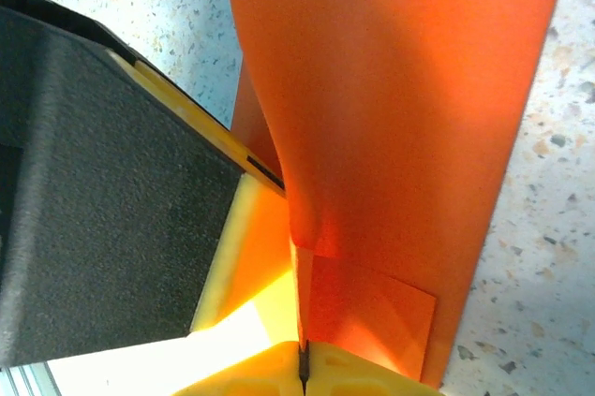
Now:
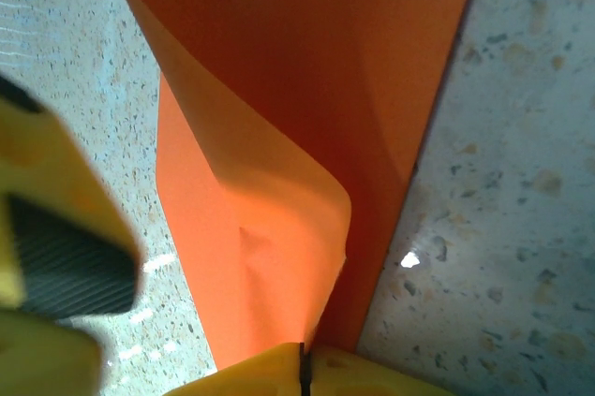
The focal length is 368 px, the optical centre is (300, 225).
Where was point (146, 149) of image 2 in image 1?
hidden
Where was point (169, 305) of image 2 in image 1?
hidden
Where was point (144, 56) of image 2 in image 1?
[221, 34]
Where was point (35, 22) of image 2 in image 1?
hidden
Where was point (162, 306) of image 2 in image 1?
hidden
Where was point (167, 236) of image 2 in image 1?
hidden
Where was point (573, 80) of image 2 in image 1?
out of view
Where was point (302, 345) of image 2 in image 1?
on the gripper
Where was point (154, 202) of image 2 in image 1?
hidden
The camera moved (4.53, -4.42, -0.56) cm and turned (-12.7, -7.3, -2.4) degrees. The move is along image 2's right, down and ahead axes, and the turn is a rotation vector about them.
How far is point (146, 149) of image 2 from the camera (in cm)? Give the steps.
Match in image 1: hidden, so can't triangulate
Estimated depth ≈ 14.2 cm
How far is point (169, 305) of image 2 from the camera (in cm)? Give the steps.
Match in image 1: hidden, so can't triangulate
Estimated depth ≈ 15.5 cm
